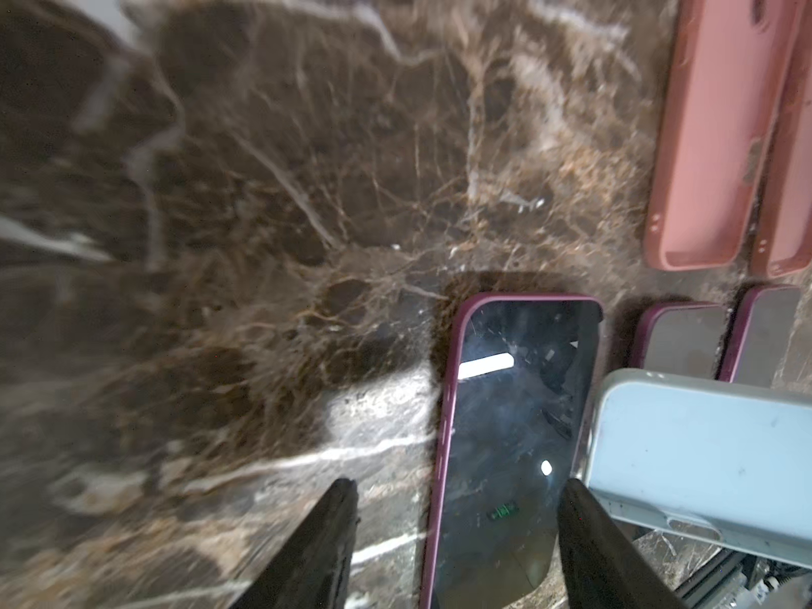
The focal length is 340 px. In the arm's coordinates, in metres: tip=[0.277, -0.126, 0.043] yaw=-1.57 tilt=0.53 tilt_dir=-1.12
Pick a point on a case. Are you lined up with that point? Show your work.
Case: pixel (807, 480)
Where the gripper would land: (407, 432)
Error right in the image: about 0.150 m
Error up in the image: about -0.029 m
Image right, in the arm's axes = (cos(yaw), sin(yaw)) = (cos(-1.57), sin(-1.57)) = (0.001, -1.000)
Image up, in the arm's axes = (-sin(yaw), cos(yaw)) = (1.000, 0.001)
Move = error right * image right + error up * image up = 0.150 * (0.001, -1.000) + (-0.029) * (1.000, 0.001) = (-0.029, -0.150) m
Goal = tip + move = (0.277, -0.126) + (-0.029, -0.150) = (0.248, -0.276) m
Distance to move = sqrt((-0.029)^2 + (-0.150)^2) = 0.153 m
Lined up (within 0.02 m)? 0.153 >= 0.02, so no
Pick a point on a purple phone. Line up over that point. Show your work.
Purple phone: pixel (679, 328)
Where the gripper would land: (407, 432)
Error right in the image: about 0.147 m
Error up in the image: about 0.018 m
Image right, in the arm's axes = (cos(yaw), sin(yaw)) = (cos(-1.57), sin(-1.57)) = (0.001, -1.000)
Image up, in the arm's axes = (-sin(yaw), cos(yaw)) = (1.000, 0.001)
Move = error right * image right + error up * image up = 0.147 * (0.001, -1.000) + 0.018 * (1.000, 0.001) = (0.018, -0.147) m
Goal = tip + move = (0.277, -0.126) + (0.018, -0.147) = (0.295, -0.273) m
Distance to move = sqrt(0.018^2 + (-0.147)^2) = 0.148 m
Lined up before moving (within 0.02 m)? 0.148 >= 0.02, so no
